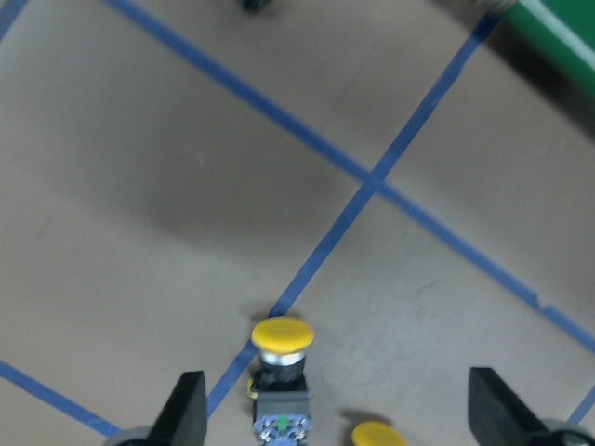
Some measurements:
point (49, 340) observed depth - 26.3 cm
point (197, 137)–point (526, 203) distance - 21.3 cm
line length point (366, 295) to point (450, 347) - 7.1 cm
